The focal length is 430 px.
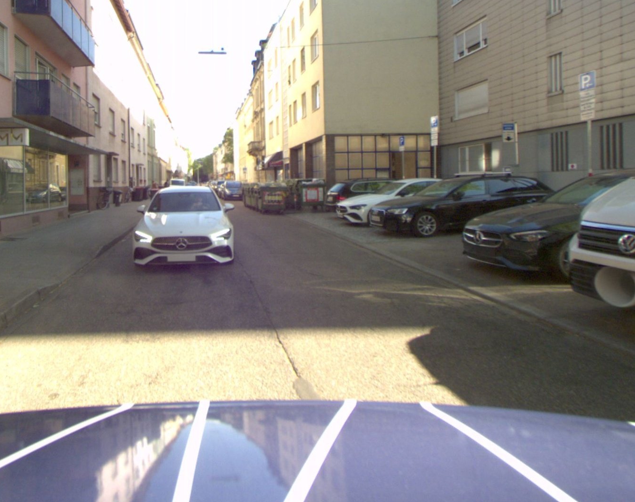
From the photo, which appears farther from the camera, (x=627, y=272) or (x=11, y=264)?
(x=11, y=264)

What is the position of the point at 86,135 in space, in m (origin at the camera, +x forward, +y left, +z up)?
(13.59, 8.19, 3.99)

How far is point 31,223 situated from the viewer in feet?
35.8

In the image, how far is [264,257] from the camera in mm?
9404

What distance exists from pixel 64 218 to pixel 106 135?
819cm

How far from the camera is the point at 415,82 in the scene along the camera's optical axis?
76.1 ft

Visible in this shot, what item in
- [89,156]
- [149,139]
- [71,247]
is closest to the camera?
[71,247]

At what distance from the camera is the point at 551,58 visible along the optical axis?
16987mm

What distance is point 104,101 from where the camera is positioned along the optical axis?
64.7 ft

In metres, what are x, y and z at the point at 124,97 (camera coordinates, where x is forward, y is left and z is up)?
(25.93, 12.85, 10.18)

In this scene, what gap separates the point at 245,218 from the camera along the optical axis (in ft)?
59.8

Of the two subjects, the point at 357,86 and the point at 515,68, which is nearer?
the point at 515,68

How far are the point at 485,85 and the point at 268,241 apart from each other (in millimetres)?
14094

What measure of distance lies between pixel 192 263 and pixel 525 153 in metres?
15.8

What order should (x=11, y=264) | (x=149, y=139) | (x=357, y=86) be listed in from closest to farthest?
(x=11, y=264) → (x=357, y=86) → (x=149, y=139)

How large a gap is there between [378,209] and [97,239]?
7.58 metres

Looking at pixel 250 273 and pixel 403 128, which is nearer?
pixel 250 273

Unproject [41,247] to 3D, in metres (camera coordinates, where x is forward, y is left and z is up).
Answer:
(8.83, 6.30, -0.03)

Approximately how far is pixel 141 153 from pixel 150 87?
10.5 meters

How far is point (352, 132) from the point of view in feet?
74.5

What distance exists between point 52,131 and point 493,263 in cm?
1239

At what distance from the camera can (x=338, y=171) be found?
76.0 feet

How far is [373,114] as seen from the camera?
901 inches
